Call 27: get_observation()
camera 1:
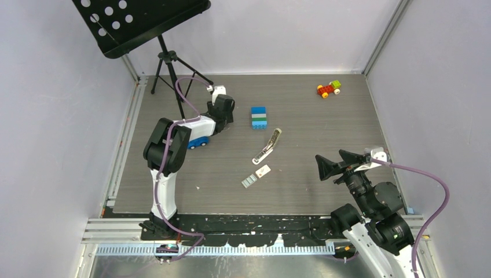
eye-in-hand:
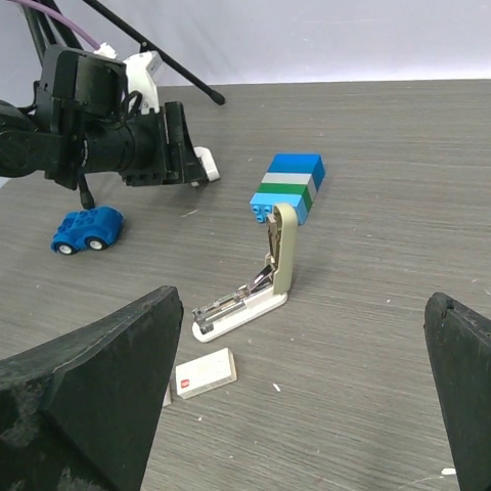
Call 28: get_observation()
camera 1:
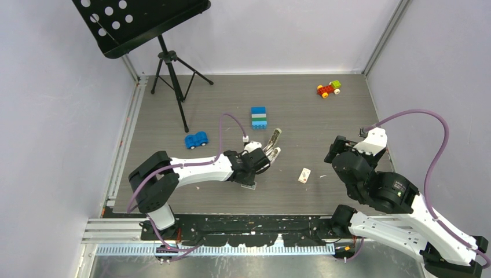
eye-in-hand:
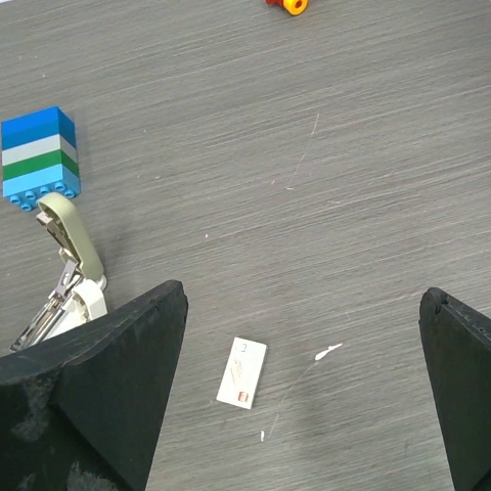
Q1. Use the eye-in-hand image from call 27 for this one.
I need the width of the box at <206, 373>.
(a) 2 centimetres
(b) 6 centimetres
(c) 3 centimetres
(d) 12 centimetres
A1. (c)

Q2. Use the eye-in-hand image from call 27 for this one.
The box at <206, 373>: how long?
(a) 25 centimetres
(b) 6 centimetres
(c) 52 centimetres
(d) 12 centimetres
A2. (b)

